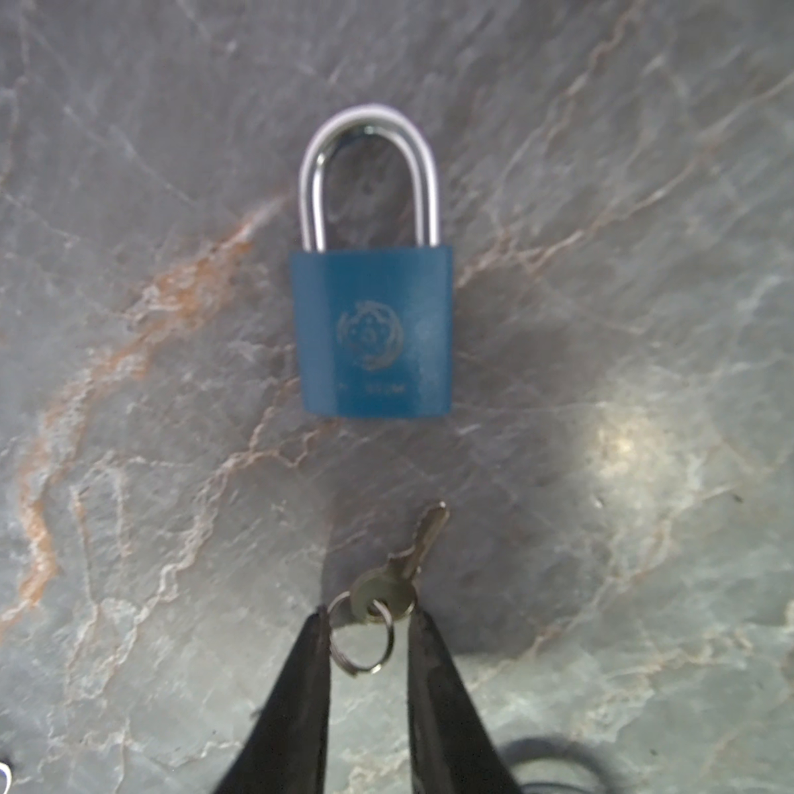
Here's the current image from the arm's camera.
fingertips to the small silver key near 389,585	1.2 cm
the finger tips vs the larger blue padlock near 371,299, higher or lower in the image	lower
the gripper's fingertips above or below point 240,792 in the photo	above
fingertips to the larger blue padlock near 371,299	6.8 cm
